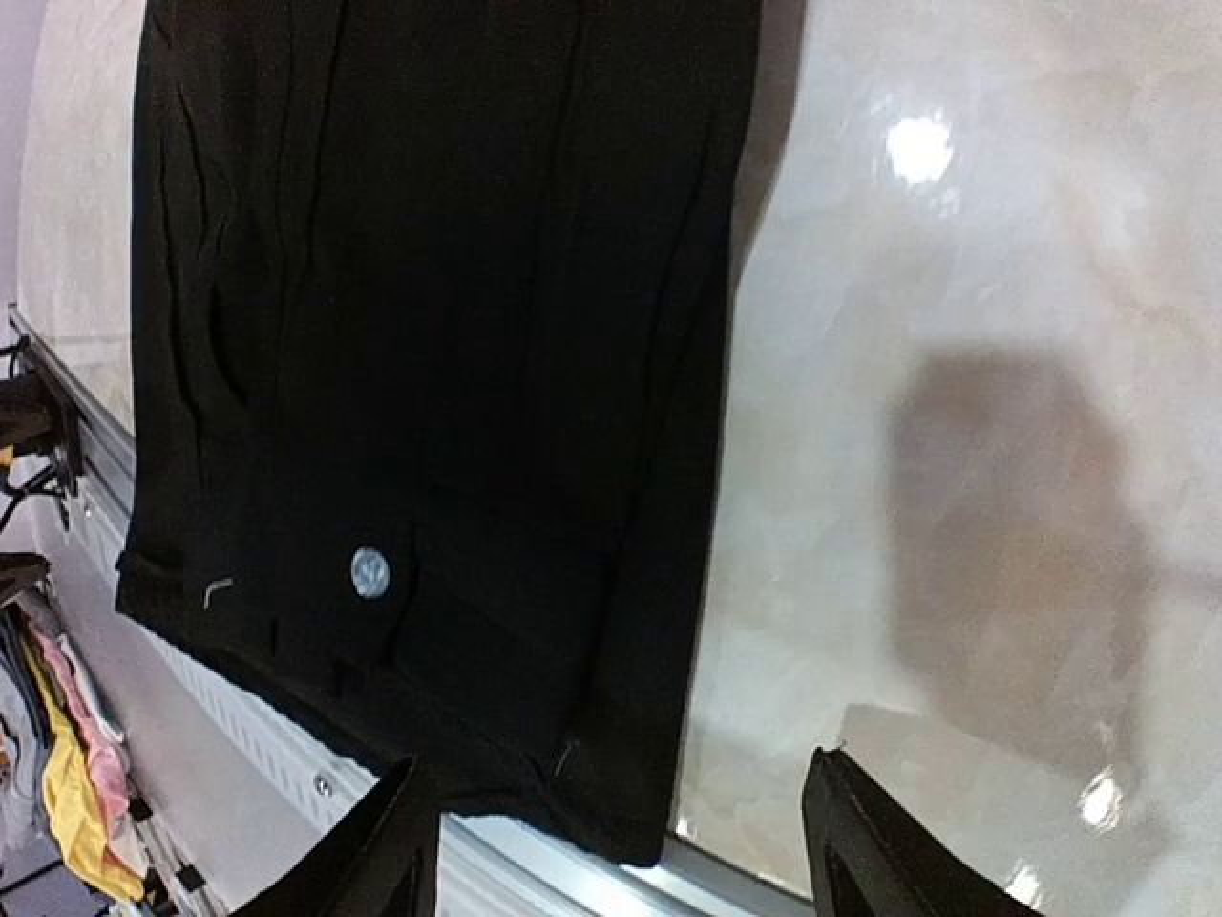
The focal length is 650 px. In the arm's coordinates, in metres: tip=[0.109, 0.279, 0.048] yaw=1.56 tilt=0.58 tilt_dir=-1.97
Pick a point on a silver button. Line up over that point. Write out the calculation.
Silver button: at (371, 572)
Spot straight below the gripper: (718, 679)
Error right in the image ≈ -0.084 m
Error up in the image ≈ 0.012 m
Image right, in the arm's axes = (cos(yaw), sin(yaw)) = (cos(1.56), sin(1.56)) = (0.011, 1.000)
Image up, in the arm's axes = (-sin(yaw), cos(yaw)) = (-1.000, 0.011)
Move = error right × image right + error up × image up = -0.084 × (0.011, 1.000) + 0.012 × (-1.000, 0.011) = (-0.013, -0.084) m
Target = tip + move = (0.109, 0.279) + (-0.013, -0.084) = (0.096, 0.195) m
Distance to move = √((-0.013)² + (-0.084)²) = 0.085 m
Lined up already (within 0.02 m)? 0.085 ≥ 0.02, so no
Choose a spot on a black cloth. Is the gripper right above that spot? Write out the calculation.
Black cloth: at (430, 224)
Spot straight below the gripper: (718, 679)
Error right in the image ≈ -0.062 m
Error up in the image ≈ 0.092 m
Image right, in the arm's axes = (cos(yaw), sin(yaw)) = (cos(1.56), sin(1.56)) = (0.011, 1.000)
Image up, in the arm's axes = (-sin(yaw), cos(yaw)) = (-1.000, 0.011)
Move = error right × image right + error up × image up = -0.062 × (0.011, 1.000) + 0.092 × (-1.000, 0.011) = (-0.093, -0.061) m
Target = tip + move = (0.109, 0.279) + (-0.093, -0.061) = (0.016, 0.218) m
Distance to move = √((-0.093)² + (-0.061)²) = 0.111 m
Lined up (within 0.02 m)? 0.111 ≥ 0.02, so no
